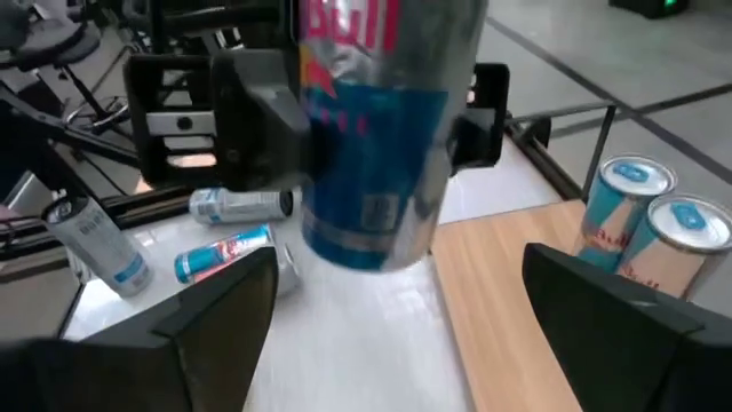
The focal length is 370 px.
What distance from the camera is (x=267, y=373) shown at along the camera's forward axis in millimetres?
419

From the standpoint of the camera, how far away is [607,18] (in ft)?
9.442

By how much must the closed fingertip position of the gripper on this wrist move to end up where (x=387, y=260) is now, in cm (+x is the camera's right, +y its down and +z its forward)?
(-0.2, 0.1, 1.9)

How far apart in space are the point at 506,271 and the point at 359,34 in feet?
1.201

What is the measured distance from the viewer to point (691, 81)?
207.9cm

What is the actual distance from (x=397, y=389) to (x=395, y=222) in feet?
1.052

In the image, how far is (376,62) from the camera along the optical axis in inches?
3.88

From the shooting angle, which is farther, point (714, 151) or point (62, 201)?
point (714, 151)

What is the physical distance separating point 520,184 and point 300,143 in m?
0.517

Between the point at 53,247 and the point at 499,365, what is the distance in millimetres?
755

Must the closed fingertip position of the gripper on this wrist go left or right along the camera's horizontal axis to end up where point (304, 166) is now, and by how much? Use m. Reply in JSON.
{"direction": "left", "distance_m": 0.029}

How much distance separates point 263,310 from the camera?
0.092 metres

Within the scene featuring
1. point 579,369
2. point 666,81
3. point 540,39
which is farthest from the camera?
point 540,39

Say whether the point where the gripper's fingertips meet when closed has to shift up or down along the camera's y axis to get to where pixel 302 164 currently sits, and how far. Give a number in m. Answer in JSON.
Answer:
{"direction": "up", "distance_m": 0.032}

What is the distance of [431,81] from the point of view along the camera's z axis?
10.2 centimetres

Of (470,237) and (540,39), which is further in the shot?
(540,39)

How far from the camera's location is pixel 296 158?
11.8cm

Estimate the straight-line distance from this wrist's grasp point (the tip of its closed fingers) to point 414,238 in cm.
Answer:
2.1

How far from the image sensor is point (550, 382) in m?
0.318

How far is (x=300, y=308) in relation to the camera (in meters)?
0.473

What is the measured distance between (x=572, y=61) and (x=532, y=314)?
8.706ft

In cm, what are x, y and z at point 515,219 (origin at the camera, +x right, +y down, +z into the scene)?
(18.8, 1.7, 45.6)

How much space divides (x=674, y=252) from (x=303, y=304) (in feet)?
1.247

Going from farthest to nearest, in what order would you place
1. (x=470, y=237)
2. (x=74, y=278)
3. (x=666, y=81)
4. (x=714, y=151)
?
(x=666, y=81), (x=714, y=151), (x=74, y=278), (x=470, y=237)

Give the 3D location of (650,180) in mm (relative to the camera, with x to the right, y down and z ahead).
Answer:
(227, -20, 290)

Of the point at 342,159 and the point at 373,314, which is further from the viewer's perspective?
the point at 373,314

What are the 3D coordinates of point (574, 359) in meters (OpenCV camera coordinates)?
(0.050, 0.036, 0.086)
